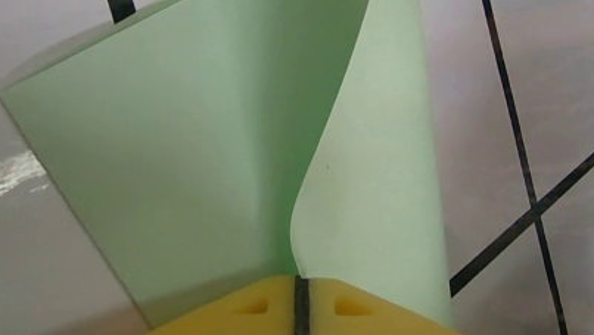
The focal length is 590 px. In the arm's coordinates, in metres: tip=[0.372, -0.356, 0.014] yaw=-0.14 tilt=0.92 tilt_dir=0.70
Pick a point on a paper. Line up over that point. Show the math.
Paper: pixel (235, 139)
Spot straight below the gripper: (276, 302)
Error right in the image ~ -0.012 m
Error up in the image ~ 0.027 m
Image right, in the arm's axes = (cos(yaw), sin(yaw)) = (cos(-0.14), sin(-0.14)) = (0.990, -0.140)
Image up, in the arm's axes = (-sin(yaw), cos(yaw)) = (0.140, 0.990)
Move = error right * image right + error up * image up = -0.012 * (0.990, -0.140) + 0.027 * (0.140, 0.990) = (-0.008, 0.028) m
New position = tip + move = (0.372, -0.356) + (-0.008, 0.028) = (0.364, -0.328) m
Length of the move = sqrt((-0.008)**2 + 0.028**2) = 0.029 m
Lined up before moving (within 0.02 m)? 0.029 >= 0.02, so no
